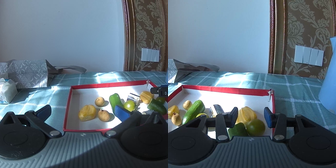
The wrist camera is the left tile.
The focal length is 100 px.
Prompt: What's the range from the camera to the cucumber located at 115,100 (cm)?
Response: 24.4 cm

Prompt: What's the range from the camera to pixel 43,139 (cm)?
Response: 5.0 cm

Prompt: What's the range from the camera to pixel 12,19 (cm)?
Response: 49.3 cm

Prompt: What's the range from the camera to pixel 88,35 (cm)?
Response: 57.8 cm

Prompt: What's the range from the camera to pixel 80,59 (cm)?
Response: 65.0 cm

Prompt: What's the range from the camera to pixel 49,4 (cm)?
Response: 47.2 cm

